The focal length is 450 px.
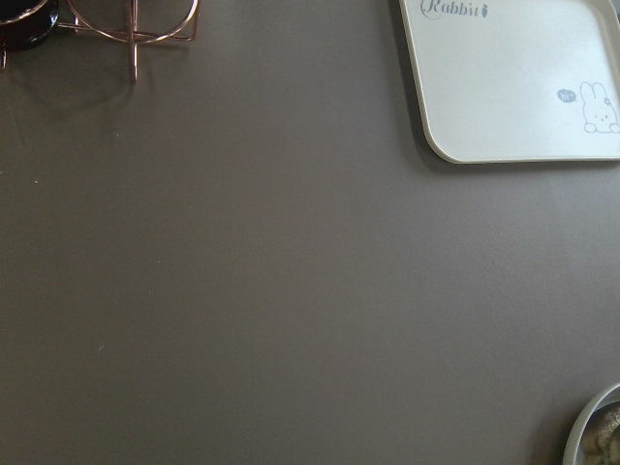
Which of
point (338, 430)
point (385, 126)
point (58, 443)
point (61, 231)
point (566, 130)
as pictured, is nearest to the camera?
point (58, 443)

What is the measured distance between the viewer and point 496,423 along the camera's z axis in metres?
0.393

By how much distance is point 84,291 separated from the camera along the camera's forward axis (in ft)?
1.014

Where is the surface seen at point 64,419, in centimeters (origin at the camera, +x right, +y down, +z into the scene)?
(-15.9, 12.0, 29.0)

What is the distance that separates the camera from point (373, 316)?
37.6 centimetres

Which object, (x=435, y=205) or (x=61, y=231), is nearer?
(x=61, y=231)

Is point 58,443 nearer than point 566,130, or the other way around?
point 58,443

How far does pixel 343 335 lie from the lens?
364 millimetres

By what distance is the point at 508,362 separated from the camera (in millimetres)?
410

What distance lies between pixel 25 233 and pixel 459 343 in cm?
35.1

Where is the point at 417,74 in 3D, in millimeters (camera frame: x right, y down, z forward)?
(103, -156, 436)

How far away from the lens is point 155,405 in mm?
309

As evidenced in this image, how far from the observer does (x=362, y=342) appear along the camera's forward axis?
36.8 cm

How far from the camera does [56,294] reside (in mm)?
303

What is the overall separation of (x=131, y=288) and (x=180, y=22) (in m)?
0.217

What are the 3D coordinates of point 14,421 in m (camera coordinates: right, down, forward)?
(-0.186, 0.117, 0.281)

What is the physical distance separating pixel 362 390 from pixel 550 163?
0.316 meters

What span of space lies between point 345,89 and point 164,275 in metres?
0.229

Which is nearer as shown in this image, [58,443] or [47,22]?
[58,443]

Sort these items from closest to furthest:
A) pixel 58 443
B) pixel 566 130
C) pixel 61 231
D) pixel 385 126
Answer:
pixel 58 443 → pixel 61 231 → pixel 385 126 → pixel 566 130

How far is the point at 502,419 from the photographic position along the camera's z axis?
1.300 ft

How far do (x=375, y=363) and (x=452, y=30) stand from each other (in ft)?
1.141

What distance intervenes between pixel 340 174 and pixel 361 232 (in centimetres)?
5.3
